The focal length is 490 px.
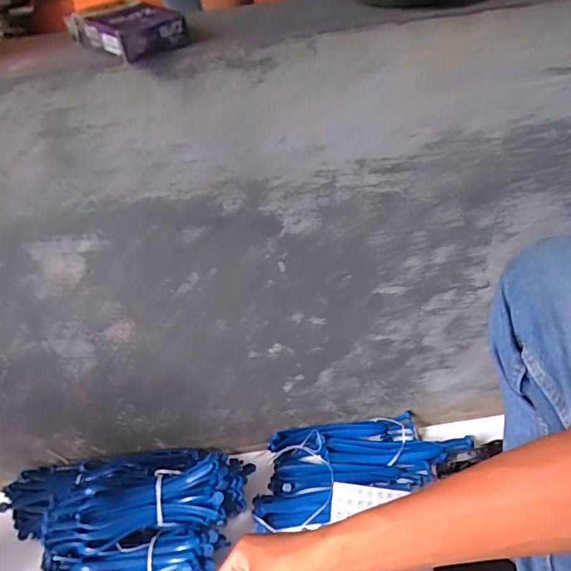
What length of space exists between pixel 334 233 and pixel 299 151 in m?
0.09

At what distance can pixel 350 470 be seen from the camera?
2.049 ft

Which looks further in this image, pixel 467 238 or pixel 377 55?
pixel 467 238

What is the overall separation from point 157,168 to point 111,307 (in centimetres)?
16.3

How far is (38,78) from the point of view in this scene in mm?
353

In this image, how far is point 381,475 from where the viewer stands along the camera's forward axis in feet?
2.04

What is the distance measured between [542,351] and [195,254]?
0.31m

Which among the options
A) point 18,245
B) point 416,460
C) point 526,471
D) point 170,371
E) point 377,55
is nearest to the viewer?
point 526,471

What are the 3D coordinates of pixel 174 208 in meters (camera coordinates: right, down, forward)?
(-0.097, -0.066, 0.428)

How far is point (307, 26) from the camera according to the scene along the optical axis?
1.169 feet

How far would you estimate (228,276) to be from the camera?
48.4cm

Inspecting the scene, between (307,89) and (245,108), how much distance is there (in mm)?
50

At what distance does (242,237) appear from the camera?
45.3 centimetres

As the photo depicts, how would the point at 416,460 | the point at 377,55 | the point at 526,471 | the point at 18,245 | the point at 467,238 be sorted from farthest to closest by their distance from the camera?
1. the point at 416,460
2. the point at 467,238
3. the point at 18,245
4. the point at 377,55
5. the point at 526,471

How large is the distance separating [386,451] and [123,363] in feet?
1.17

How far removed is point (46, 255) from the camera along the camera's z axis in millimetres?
445

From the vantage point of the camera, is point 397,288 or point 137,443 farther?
point 137,443

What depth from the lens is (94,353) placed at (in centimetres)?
53.1

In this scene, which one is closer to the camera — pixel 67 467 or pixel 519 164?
pixel 519 164

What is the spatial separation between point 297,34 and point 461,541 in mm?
379

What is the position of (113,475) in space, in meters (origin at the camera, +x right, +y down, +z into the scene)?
(-0.220, 0.244, 0.617)

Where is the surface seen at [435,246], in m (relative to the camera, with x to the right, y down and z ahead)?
(0.149, -0.038, 0.489)

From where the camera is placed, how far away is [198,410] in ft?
2.03
